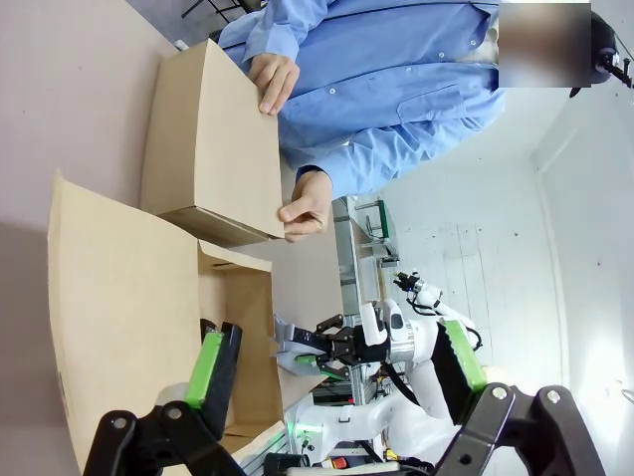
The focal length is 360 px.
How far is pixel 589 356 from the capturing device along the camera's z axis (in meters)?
2.46

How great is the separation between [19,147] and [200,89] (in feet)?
0.72

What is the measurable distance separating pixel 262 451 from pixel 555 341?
3.27 m

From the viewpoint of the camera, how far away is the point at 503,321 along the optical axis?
308.9cm

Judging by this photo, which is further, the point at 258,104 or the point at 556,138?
the point at 556,138

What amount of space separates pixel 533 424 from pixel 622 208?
3054 millimetres

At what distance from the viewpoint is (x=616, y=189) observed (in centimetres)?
212.0

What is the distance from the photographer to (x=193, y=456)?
2.98 inches

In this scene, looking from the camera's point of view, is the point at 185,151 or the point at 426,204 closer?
the point at 185,151

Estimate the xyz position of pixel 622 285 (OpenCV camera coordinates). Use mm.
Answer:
(2410, 362, 2092)

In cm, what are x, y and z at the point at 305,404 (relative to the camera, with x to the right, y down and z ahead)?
(-3.7, 52.0, 104.5)

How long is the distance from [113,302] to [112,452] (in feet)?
0.52

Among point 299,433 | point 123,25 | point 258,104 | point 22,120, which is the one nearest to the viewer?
point 22,120

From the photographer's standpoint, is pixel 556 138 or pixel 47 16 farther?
pixel 556 138

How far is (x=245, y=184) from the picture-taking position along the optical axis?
1.504ft

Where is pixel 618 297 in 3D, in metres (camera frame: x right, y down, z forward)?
(2.418, 0.463, 2.137)

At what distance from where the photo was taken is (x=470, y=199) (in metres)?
3.44

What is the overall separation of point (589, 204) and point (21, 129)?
3481 mm

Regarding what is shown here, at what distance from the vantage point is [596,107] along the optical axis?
2.19 m

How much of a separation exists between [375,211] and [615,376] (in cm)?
246.8

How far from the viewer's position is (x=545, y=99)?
2.55 m

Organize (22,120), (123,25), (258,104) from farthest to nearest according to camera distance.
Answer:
(258,104) → (123,25) → (22,120)

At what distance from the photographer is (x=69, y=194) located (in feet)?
0.58
